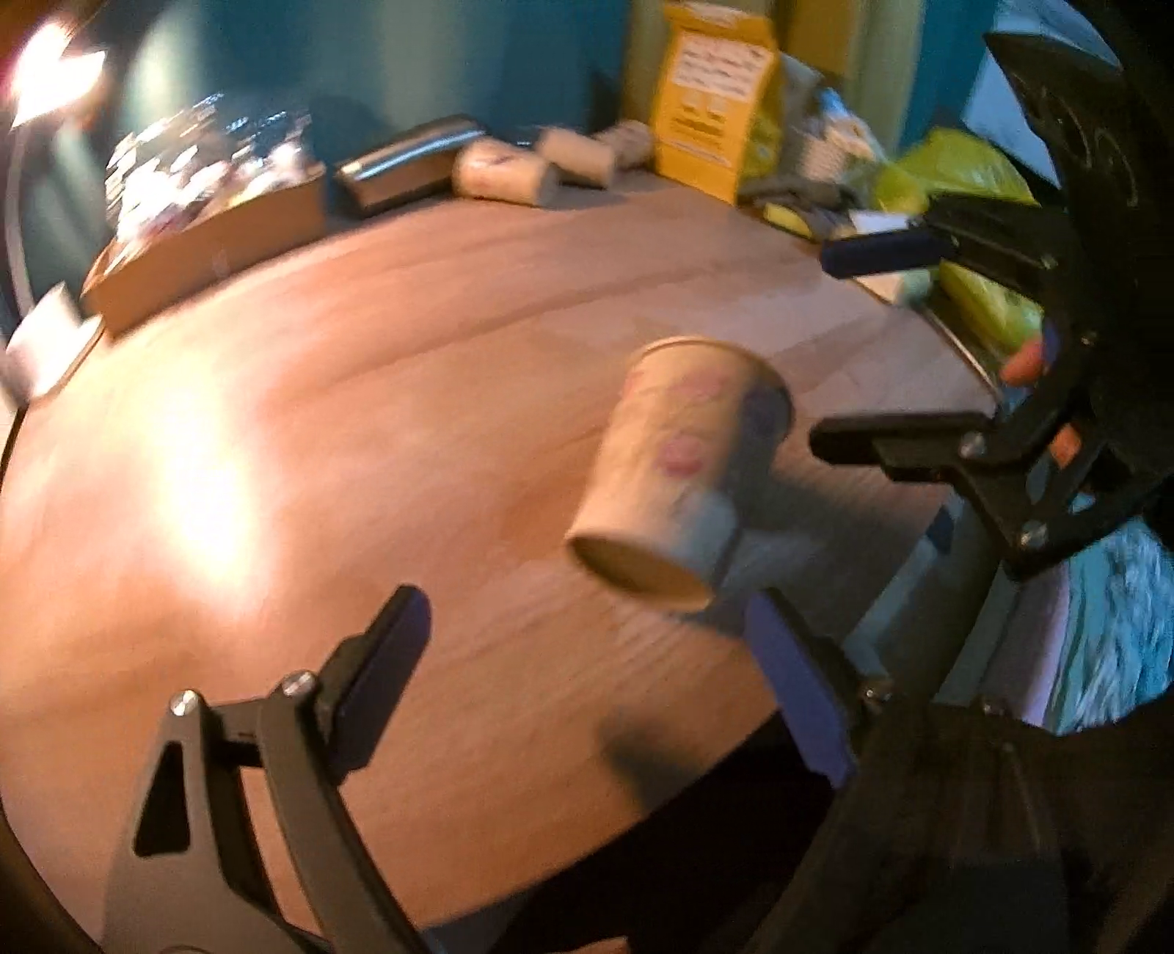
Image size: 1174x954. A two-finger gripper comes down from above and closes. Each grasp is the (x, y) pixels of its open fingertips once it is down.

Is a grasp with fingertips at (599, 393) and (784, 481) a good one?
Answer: Yes

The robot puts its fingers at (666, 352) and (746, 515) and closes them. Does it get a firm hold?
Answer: No

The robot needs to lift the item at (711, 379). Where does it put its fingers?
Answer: [[573, 438], [784, 516]]

